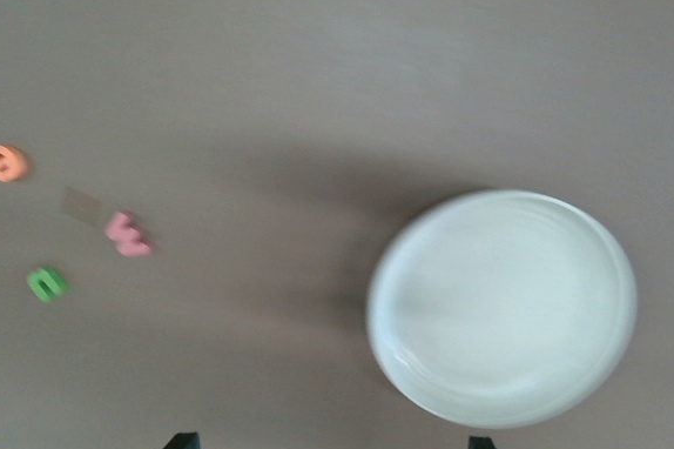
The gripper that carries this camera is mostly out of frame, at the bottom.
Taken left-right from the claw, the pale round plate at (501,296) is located 12 centimeters right.
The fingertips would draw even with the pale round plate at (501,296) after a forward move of 20 centimeters.
